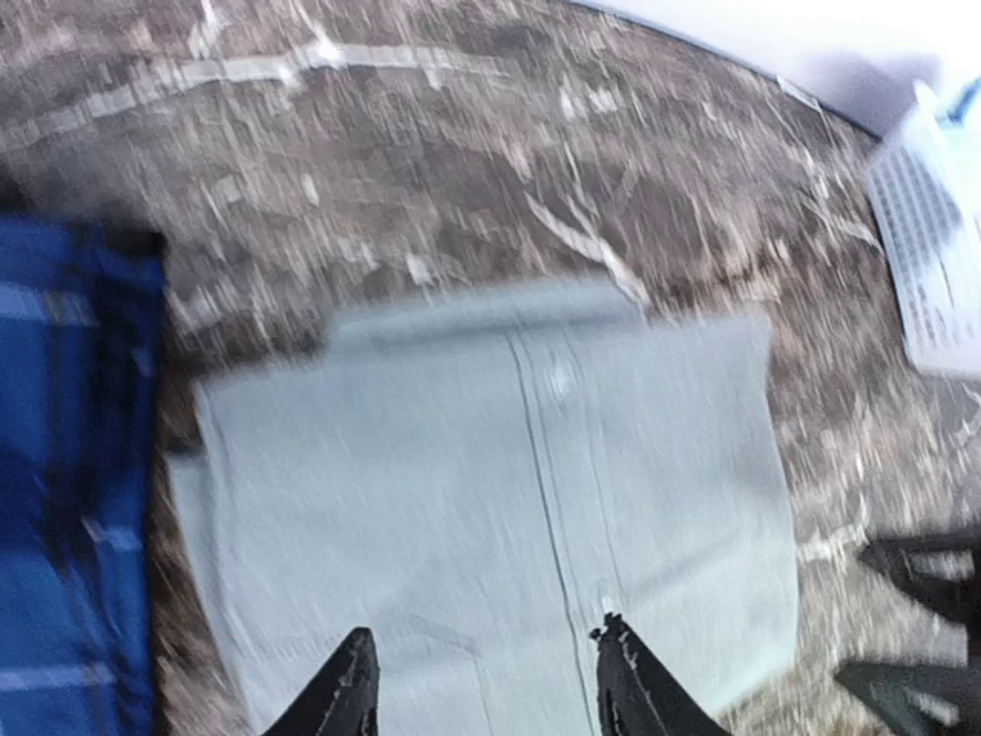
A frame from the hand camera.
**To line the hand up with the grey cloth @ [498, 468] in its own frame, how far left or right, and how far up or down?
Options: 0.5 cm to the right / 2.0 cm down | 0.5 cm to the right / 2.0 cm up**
0.5 cm to the right / 2.0 cm down

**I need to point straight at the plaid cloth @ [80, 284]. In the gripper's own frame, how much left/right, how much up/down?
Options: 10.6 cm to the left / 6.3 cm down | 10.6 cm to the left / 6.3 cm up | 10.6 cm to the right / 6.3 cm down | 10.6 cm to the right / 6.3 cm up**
10.6 cm to the left / 6.3 cm up

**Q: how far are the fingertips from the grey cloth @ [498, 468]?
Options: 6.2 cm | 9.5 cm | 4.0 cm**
9.5 cm

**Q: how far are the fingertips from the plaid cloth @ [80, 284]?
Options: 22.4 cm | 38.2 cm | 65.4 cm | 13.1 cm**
13.1 cm

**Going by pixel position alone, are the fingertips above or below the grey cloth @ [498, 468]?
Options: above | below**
below

